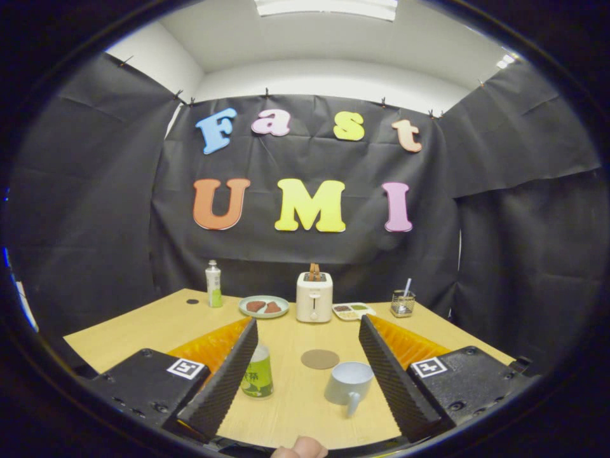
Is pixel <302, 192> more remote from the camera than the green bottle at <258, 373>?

Yes

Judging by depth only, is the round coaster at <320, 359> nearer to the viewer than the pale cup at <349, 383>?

No

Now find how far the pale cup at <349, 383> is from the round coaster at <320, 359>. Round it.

20 cm

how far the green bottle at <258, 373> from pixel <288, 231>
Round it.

81 cm

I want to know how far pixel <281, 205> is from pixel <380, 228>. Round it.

52 cm

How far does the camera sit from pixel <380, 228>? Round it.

100 cm

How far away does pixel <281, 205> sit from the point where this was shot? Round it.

101 cm

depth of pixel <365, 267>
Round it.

97 cm

